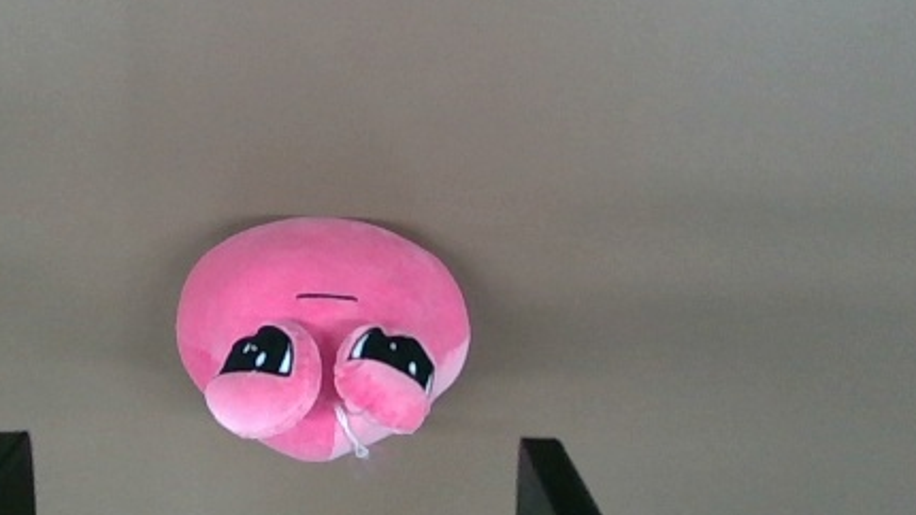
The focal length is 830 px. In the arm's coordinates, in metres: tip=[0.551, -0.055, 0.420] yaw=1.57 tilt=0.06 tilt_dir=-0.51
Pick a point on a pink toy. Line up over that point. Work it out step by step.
Pink toy: at (322, 326)
Spot straight below the gripper: (336, 141)
Gap right in the picture ≈ -0.005 m
Gap up in the picture ≈ -0.080 m
Picture right, in the arm's axes = (cos(yaw), sin(yaw)) = (cos(1.57), sin(1.57)) = (0.001, 1.000)
Picture up, in the arm's axes = (-sin(yaw), cos(yaw)) = (-1.000, 0.001)
Move = gap right · picture right + gap up · picture up = -0.005 · (0.001, 1.000) + (-0.080) · (-1.000, 0.001) = (0.080, -0.005) m
New position = tip + move = (0.551, -0.055) + (0.080, -0.005) = (0.631, -0.060) m
Length of the move = √(0.080² + (-0.005)²) = 0.080 m
Already lined up (within 0.02 m)? 0.080 ≥ 0.02, so no
